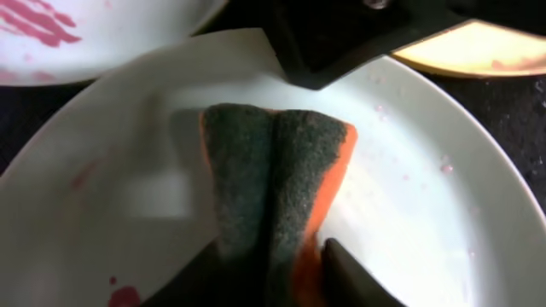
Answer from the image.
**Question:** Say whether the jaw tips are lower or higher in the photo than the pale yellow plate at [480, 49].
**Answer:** lower

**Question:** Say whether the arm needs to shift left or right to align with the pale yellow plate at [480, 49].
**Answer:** right

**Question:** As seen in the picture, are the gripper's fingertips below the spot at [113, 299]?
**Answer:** no

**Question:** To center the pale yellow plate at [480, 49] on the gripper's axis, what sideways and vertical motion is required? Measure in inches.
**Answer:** 3.6 in right, then 2.4 in up

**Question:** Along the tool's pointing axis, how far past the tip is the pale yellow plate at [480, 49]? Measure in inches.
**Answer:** 2.3 in

